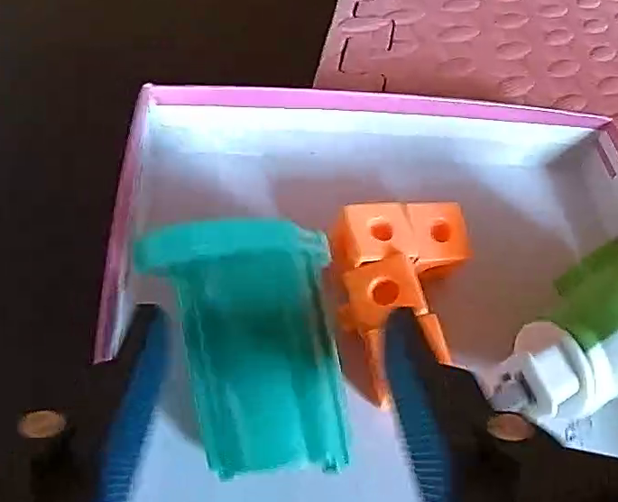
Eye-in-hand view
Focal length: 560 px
The spot at x=22, y=119 sits 24.3cm from the camera.
Of the spot at x=66, y=114 and the spot at x=484, y=441, the one farther from the camera is the spot at x=66, y=114.
Between the spot at x=484, y=441 and the spot at x=66, y=114, the distance is 24.2cm.
